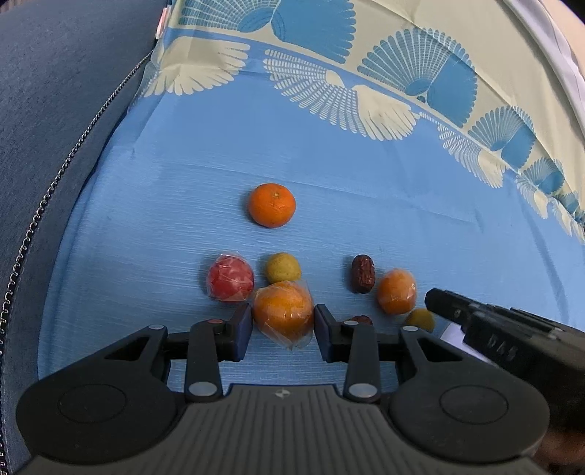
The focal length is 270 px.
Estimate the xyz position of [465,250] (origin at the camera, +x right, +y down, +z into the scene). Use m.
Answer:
(0.233, 0.007, 0.295)

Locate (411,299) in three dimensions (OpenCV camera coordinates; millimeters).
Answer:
(106, 46, 208)

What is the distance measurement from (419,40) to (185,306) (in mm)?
509

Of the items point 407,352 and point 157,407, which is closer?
point 157,407

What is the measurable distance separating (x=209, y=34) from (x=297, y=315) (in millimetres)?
389

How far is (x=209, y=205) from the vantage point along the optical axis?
0.22 metres

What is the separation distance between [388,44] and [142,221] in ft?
1.45

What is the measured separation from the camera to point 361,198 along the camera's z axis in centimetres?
27.6

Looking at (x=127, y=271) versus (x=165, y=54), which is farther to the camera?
(x=165, y=54)

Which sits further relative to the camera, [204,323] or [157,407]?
[204,323]

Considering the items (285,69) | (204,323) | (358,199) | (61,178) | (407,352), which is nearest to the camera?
(407,352)

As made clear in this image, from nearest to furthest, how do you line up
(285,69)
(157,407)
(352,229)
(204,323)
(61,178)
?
1. (157,407)
2. (204,323)
3. (61,178)
4. (352,229)
5. (285,69)

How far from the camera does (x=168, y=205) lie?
0.674 ft

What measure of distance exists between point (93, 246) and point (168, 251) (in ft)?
0.19

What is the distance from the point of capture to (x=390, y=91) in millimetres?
401

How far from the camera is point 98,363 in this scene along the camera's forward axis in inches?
2.35

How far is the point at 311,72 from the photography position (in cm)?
36.5

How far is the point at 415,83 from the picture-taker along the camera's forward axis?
388 mm

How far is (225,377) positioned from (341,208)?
186 millimetres

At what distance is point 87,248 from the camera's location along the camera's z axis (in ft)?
0.52

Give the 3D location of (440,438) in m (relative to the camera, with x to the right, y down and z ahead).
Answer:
(0.032, 0.040, 0.038)

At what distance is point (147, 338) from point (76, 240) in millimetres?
130

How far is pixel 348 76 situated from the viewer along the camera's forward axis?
379mm
